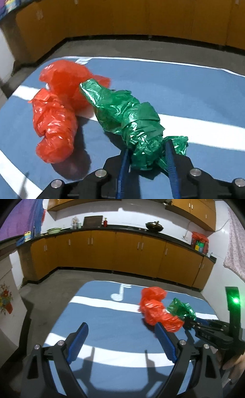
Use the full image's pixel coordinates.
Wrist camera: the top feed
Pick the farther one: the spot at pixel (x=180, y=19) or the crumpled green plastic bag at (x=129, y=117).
spot at pixel (x=180, y=19)
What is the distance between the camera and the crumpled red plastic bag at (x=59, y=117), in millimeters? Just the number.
128
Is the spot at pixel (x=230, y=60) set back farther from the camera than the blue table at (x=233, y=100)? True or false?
True
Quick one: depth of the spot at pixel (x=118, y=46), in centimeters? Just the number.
144.6
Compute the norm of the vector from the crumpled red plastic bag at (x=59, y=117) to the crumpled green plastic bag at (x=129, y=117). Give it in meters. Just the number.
0.066
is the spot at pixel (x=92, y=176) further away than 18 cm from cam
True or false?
False
